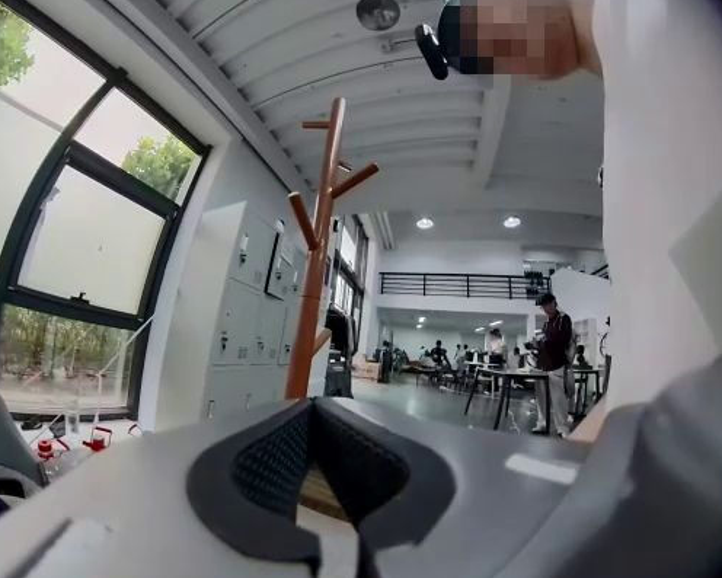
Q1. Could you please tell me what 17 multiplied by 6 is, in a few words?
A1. One hundred and two

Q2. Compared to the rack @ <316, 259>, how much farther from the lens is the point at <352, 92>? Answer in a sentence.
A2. The distance from the camera to the point at <352, 92> exceeds that to the rack @ <316, 259> by 3.4 feet.

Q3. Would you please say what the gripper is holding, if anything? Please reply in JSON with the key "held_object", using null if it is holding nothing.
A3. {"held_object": null}

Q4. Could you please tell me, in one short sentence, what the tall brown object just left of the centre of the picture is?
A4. It is a wooden coat rack with short branching pegs.

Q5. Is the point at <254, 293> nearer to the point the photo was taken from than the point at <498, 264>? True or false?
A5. True

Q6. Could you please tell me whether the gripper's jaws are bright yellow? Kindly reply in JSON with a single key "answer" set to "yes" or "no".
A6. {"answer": "no"}

